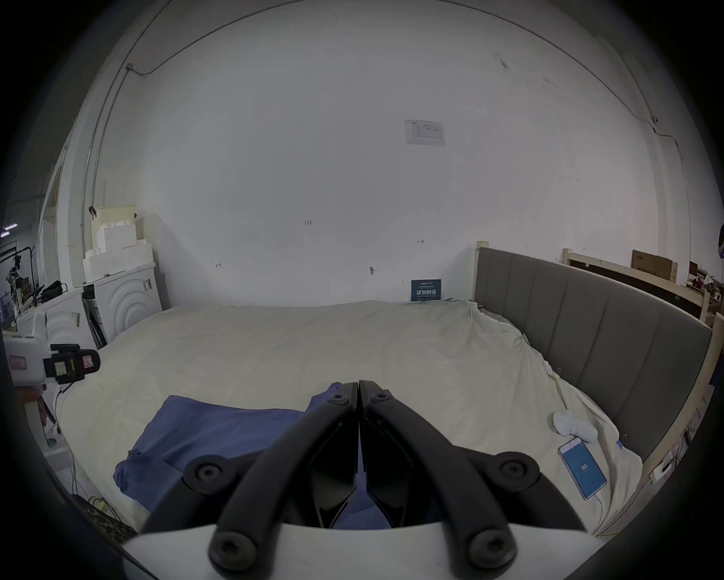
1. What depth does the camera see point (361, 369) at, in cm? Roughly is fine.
60 cm
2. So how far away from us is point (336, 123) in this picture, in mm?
962 mm
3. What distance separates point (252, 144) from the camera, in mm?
986 mm
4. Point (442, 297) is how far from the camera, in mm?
1216 mm
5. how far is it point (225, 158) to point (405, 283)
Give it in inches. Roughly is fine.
54 in
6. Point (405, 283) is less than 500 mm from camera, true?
nope
